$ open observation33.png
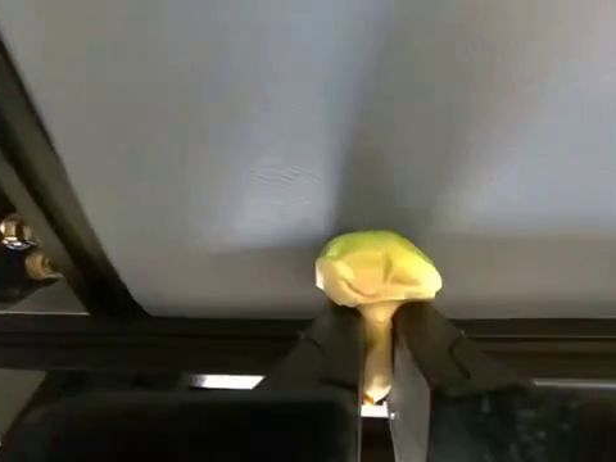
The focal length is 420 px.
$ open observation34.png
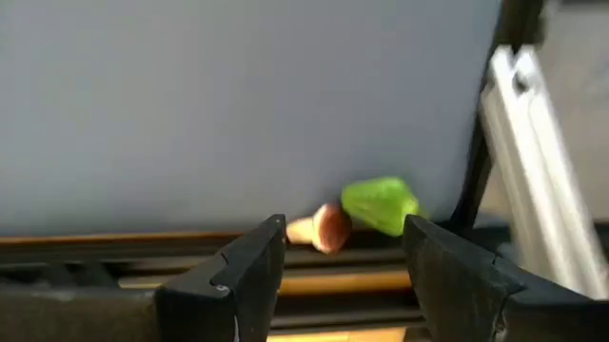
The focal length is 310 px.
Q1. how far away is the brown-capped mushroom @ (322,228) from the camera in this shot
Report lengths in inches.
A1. Its depth is about 6.5 inches.

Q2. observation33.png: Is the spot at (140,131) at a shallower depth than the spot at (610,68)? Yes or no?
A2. no

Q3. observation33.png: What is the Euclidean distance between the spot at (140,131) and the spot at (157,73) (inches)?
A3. The distance is about 0.6 inches.

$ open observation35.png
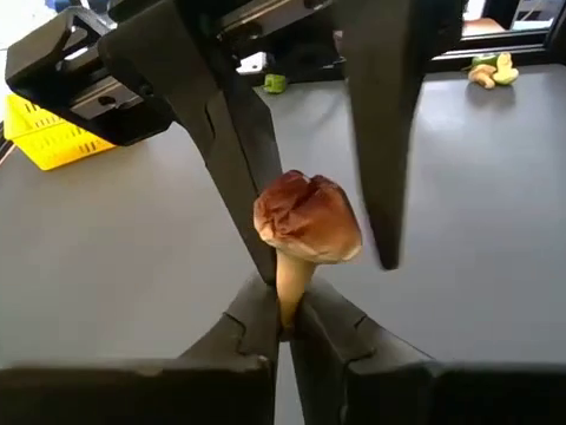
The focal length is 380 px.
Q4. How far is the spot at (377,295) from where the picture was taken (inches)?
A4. Approximately 11.4 inches.

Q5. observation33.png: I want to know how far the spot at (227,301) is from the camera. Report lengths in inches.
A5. The spot at (227,301) sits about 4.8 inches away.

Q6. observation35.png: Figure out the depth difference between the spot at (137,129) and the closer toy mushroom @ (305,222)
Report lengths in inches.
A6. It's 2.9 inches farther away.

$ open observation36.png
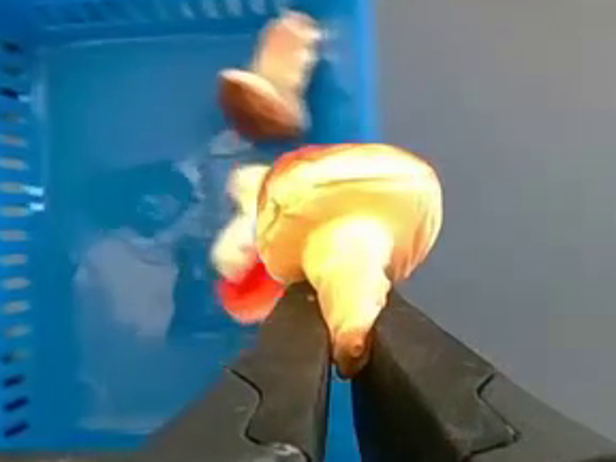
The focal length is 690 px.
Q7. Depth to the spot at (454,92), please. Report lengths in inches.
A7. Approximately 8.3 inches.

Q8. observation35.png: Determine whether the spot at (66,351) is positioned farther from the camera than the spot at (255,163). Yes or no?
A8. yes

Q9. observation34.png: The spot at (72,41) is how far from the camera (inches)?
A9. It's 5.2 inches away.

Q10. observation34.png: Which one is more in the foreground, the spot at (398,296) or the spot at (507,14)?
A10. The spot at (507,14).

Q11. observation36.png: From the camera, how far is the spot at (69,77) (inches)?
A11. Around 8.5 inches.

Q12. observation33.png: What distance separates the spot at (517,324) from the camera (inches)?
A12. 4.2 inches from the camera.

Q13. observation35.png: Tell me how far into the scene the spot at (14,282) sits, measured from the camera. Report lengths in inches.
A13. It's roughly 12.1 inches from the lens.

